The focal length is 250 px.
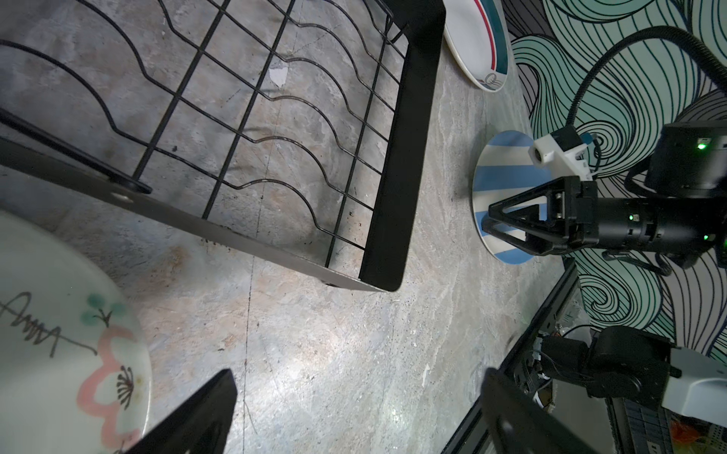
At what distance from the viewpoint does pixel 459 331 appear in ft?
1.079

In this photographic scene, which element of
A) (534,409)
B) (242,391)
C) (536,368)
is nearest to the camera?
(534,409)

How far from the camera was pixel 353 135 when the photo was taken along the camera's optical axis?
0.826ft

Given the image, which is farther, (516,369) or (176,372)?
(516,369)

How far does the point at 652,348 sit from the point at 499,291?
180 millimetres

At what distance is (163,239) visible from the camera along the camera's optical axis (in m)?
0.160

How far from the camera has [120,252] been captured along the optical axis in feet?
0.484

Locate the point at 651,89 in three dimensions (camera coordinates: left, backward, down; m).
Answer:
(-0.534, -0.467, -0.246)

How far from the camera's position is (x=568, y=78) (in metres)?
0.544

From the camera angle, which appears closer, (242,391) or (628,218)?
(242,391)

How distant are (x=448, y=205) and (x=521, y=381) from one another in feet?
0.913

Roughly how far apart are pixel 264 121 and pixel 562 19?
2.214ft

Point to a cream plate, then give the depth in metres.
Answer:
(59, 314), 0.125 metres

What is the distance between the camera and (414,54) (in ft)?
0.907

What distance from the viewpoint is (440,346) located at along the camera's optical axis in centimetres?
30.4

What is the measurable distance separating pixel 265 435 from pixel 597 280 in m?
0.761

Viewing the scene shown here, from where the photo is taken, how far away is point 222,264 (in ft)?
0.585

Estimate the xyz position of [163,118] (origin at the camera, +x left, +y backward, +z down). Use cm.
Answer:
(12.0, -15.7, -6.6)
